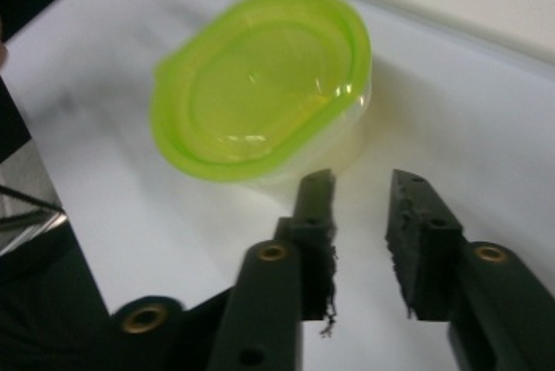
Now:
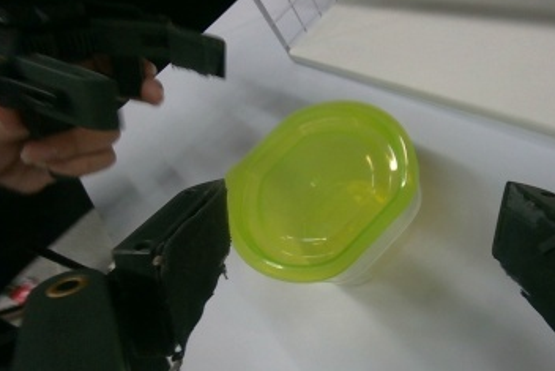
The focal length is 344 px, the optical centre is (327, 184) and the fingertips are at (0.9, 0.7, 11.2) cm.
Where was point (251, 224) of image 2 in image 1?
[178, 121]
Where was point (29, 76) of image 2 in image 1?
out of view
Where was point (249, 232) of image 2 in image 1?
[175, 129]
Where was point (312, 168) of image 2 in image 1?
[254, 62]
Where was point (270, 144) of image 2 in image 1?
[209, 33]
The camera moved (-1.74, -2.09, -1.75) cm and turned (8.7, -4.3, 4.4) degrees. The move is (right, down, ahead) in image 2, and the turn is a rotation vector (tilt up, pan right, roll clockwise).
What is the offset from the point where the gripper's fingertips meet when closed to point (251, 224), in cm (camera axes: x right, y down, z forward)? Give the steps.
In image 1: (178, 121)
Lens distortion: small
Corrected for the turn = (178, 121) rotated by (-8.7, 4.3, -4.4) degrees = (207, 185)
Disparity in x = 207 - 251 = -44 px
Pixels from centre = 207 - 327 = -120 px
Depth = (focal length · move right - pixels from centre · move ahead) / disparity = (344 · (-1.74) - (-120) · (-1.75)) / (-44) = (-598.56 - 210) / (-44) = -808.56 / (-44) = 18.4 cm
Right of the camera = (x - centre x) · depth / focal length = (251 - 327) · 18.4 / 344 = -4.1 cm
Down from the camera = (y - centre y) · depth / focal length = (224 - 184) · 18.4 / 344 = 2.1 cm
Offset = (right, down, depth) - fingertips = (-4.1, 2.1, 18.4) - (0.9, 0.7, 11.2) = (-5.0, 1.4, 7.2) cm
If I closed now, would that point be between the fingertips? no
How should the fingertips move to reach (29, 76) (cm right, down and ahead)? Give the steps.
In image 1: out of view, so can't triangulate
Estimated depth ≈ 13.6 cm
Right of the camera = (x - centre x) · depth / focal length = (29 - 327) · 13.6 / 344 = -11.8 cm
Down from the camera = (y - centre y) · depth / focal length = (76 - 184) · 13.6 / 344 = -4.3 cm
Offset = (right, down, depth) - fingertips = (-11.8, -4.3, 13.6) - (0.9, 0.7, 11.2) = (-12.7, -5.0, 2.4) cm
If I closed now, would that point be between the fingertips? no
